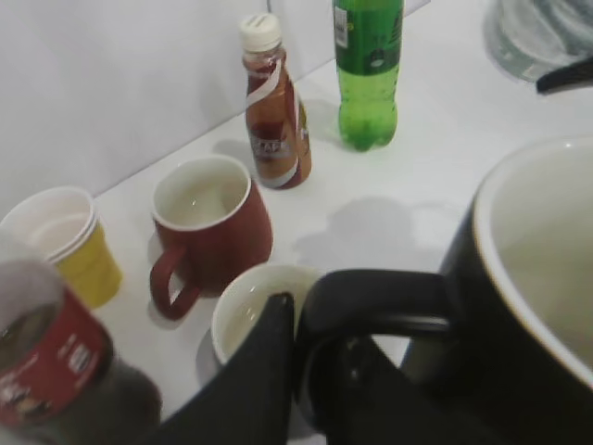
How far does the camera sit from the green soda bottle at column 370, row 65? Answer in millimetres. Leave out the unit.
406
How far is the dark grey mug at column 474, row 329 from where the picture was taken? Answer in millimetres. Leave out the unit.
86
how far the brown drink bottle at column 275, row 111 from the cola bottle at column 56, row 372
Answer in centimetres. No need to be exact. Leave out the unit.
26
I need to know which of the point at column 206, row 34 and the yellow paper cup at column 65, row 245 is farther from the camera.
point at column 206, row 34
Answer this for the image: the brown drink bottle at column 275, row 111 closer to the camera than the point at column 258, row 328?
No
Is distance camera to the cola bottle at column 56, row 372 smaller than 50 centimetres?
Yes
